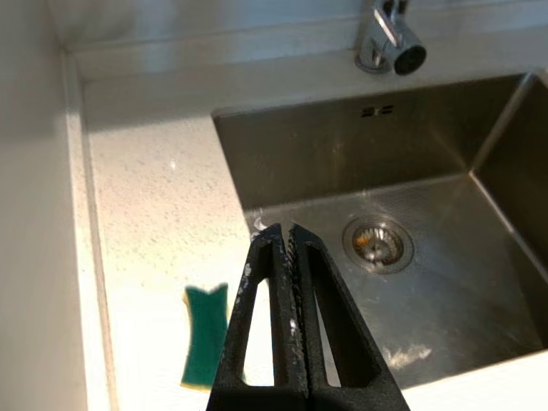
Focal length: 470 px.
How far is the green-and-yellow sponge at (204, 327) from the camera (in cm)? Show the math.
Real size ≈ 9.1 cm
Edge pixels: (203, 390), (205, 290)
Size in the image = √((205 - 203)² + (390 - 290)²) = 100 px
Depth = focal length · real size / size in the image = 470 · 9.1 / 100 = 42.8 cm
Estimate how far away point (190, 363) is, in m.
0.390
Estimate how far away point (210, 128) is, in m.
0.586
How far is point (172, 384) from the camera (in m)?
0.392
